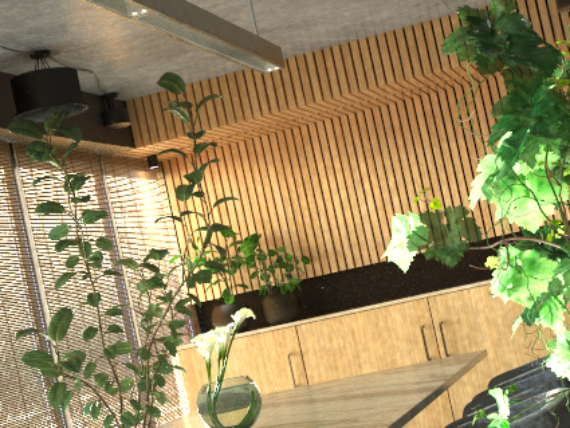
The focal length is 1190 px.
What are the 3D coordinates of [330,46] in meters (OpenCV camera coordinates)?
(0.39, -1.42, 10.11)

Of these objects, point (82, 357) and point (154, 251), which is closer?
point (82, 357)

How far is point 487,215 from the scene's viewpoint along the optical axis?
10.8 meters

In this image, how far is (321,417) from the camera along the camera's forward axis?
5.21 m

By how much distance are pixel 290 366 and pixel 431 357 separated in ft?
4.17

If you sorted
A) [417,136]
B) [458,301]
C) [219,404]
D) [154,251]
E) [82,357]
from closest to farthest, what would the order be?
[219,404] < [82,357] < [154,251] < [458,301] < [417,136]

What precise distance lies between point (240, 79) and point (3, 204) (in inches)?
98.7

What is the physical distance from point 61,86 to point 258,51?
1810mm

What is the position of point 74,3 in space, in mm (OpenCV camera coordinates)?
(-1262, -1269, 7359)

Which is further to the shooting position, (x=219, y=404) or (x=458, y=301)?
(x=458, y=301)

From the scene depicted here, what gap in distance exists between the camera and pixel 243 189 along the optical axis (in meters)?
11.5

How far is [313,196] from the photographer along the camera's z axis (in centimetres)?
1133

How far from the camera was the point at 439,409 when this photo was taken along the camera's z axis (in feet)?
34.0

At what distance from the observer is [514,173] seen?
1604 mm

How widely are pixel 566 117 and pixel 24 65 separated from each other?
24.3 ft

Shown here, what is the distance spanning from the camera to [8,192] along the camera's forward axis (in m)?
8.89

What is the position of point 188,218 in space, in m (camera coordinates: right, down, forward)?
(-0.93, 0.04, 11.71)

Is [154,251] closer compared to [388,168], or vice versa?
[154,251]

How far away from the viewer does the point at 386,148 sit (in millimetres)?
11130

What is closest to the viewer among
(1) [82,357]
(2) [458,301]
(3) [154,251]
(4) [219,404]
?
(4) [219,404]

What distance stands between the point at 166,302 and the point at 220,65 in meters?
2.06

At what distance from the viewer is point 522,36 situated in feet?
5.10

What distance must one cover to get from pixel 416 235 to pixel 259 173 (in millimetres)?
9948
